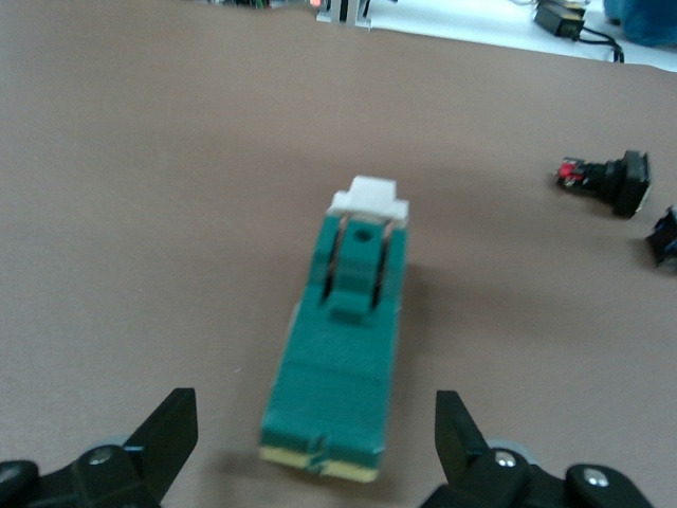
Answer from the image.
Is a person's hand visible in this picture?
No, there isn't one.
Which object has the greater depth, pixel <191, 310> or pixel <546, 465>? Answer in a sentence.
When pixel <191, 310> and pixel <546, 465> are compared by camera distance, the farther is pixel <191, 310>.
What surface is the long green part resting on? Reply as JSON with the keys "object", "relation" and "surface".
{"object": "long green part", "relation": "on", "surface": "brownish-grey tabletop"}
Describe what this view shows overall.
A plain brownish-grey surface holds a long green plastic part with a white end, lying between two black gripper fingers at the bottom of the view. Small black components sit off to the right, one of them with a red section. Along the top edge there is a white area with a black box, dark cables and part of something blue.
